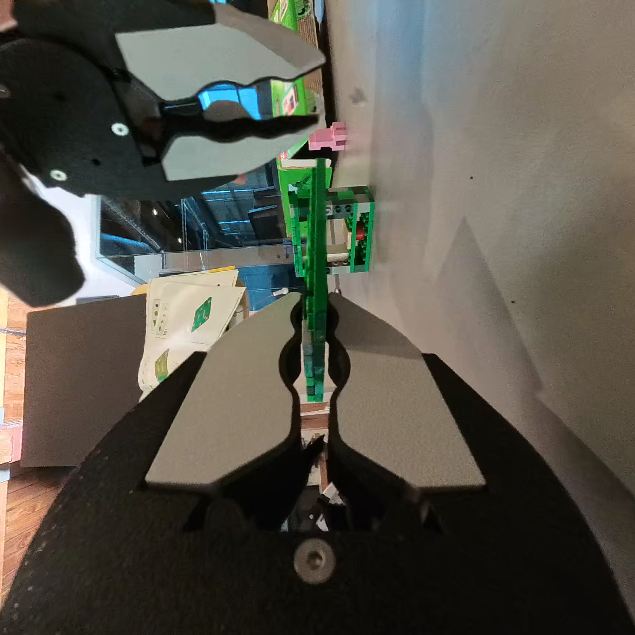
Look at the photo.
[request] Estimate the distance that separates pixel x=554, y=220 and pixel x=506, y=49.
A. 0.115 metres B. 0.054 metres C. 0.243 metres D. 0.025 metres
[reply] B
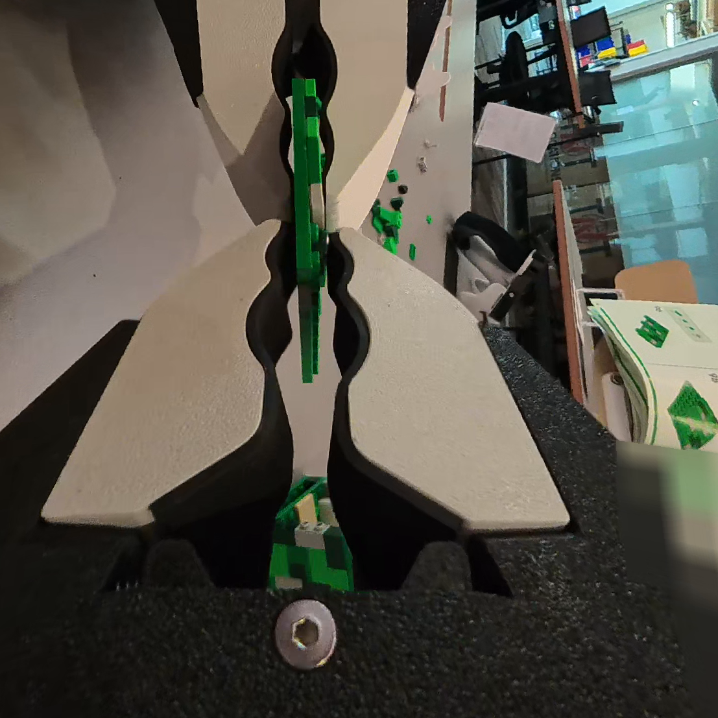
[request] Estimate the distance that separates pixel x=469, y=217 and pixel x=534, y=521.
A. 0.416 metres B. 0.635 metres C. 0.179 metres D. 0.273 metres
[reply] B
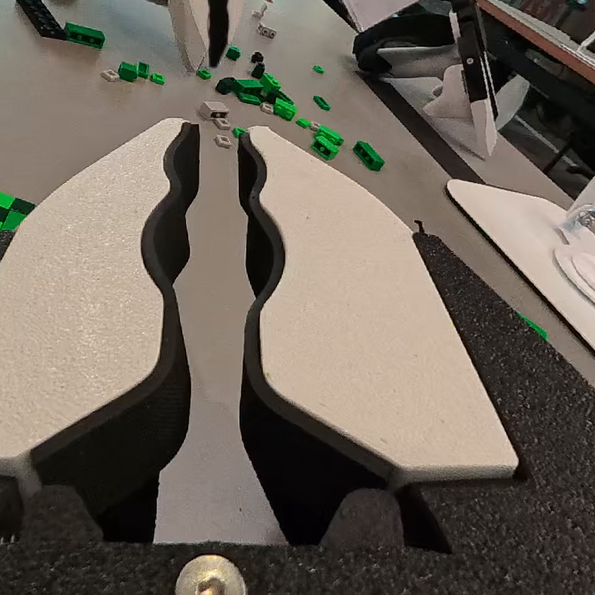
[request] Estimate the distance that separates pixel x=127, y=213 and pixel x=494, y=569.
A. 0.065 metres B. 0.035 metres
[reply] A
